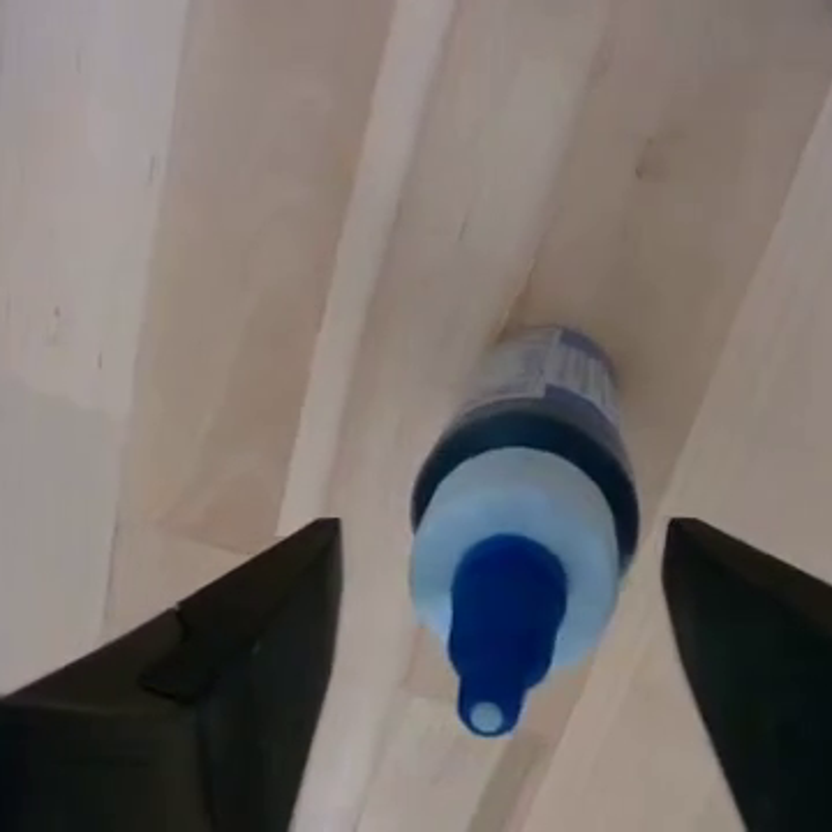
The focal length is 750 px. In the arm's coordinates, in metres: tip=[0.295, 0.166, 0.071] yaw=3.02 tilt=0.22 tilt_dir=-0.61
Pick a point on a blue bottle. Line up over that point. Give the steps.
Blue bottle: at (523, 486)
Where the gripper would land: (510, 554)
Error right in the image: about 0.003 m
Error up in the image: about 0.015 m
Image right, in the arm's axes = (cos(yaw), sin(yaw)) = (cos(3.02), sin(3.02)) = (-0.993, 0.121)
Image up, in the arm's axes = (-sin(yaw), cos(yaw)) = (-0.121, -0.993)
Move = error right * image right + error up * image up = 0.003 * (-0.993, 0.121) + 0.015 * (-0.121, -0.993) = (-0.005, -0.015) m
New position = tip + move = (0.295, 0.166) + (-0.005, -0.015) = (0.290, 0.151) m
Distance to move = sqrt((-0.005)^2 + (-0.015)^2) = 0.016 m
Already lined up (within 0.02 m)? 0.016 < 0.02, so yes
